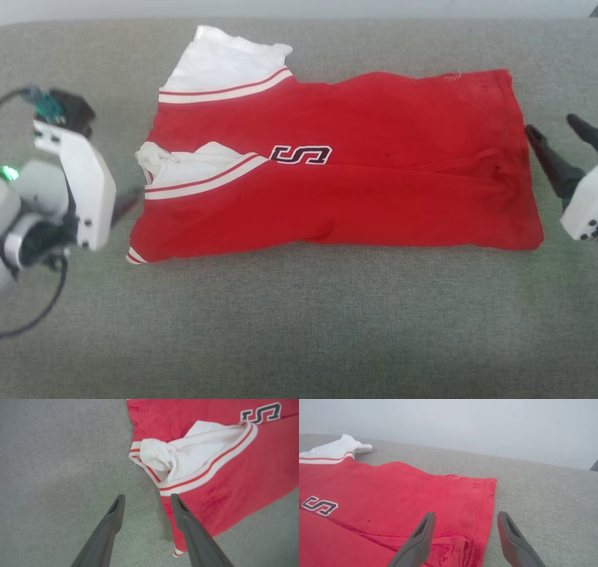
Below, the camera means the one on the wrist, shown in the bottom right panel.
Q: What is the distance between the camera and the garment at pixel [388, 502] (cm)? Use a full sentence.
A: The distance from the camera to the garment at pixel [388, 502] is 24.3 centimeters.
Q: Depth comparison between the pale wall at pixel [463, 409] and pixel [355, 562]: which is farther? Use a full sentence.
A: Between the pale wall at pixel [463, 409] and pixel [355, 562], the object deeper in the scene is the pale wall at pixel [463, 409].
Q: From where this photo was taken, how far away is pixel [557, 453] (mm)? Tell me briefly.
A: From the lens, pixel [557, 453] is about 417 millimeters away.
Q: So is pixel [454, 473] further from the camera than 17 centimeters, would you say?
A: yes
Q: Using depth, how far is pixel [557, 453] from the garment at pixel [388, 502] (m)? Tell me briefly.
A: Pixel [557, 453] and the garment at pixel [388, 502] are 0.454 meters apart.
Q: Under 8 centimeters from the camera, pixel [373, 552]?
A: no
